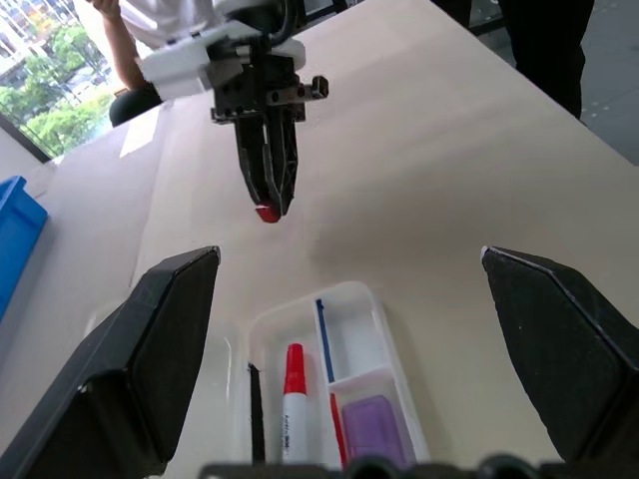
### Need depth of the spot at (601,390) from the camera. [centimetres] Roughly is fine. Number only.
6

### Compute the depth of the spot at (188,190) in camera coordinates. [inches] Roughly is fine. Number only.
17

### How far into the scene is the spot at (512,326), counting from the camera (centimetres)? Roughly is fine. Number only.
9

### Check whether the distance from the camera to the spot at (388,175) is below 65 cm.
yes

